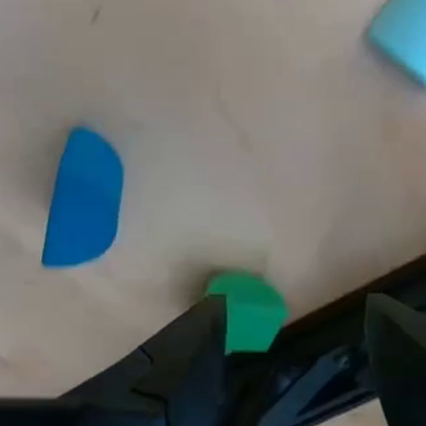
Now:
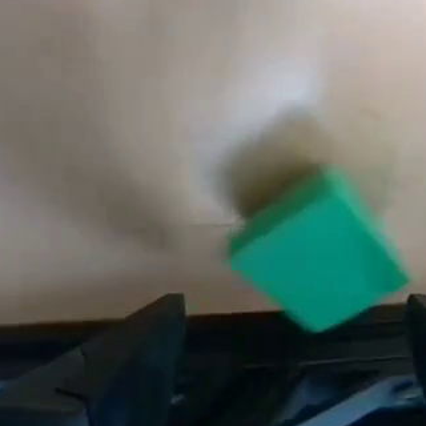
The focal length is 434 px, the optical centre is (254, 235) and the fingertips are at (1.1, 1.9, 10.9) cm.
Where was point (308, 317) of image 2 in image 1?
[258, 348]
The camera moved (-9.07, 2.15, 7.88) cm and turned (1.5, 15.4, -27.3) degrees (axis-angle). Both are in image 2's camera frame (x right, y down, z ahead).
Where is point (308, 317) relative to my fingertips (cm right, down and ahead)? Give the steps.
Match in image 1: (258, 348)
Lens distortion: small
Corrected for the turn = (258, 348) rotated by (-1.5, -15.4, 27.3) degrees = (84, 326)
Disparity in x = 84 - 308 = -224 px
Pixels from centre = 84 - 254 = -170 px
Depth = (focal length * move right - pixels from centre * move ahead) / disparity = (434 * (-9.07) - (-170) * 7.88) / (-224) = (-3936.38 - (-1339.6)) / (-224) = -2596.78 / (-224) = 11.6 cm
Right of the camera = (x - centre x) * depth / focal length = (308 - 254) * 11.6 / 434 = 1.4 cm
Down from the camera = (y - centre y) * depth / focal length = (317 - 235) * 11.6 / 434 = 2.2 cm
Offset = (right, down, depth) - fingertips = (1.4, 2.2, 11.6) - (1.1, 1.9, 10.9) = (0.3, 0.3, 0.7) cm
If I closed now, would that point be between the fingertips? maybe
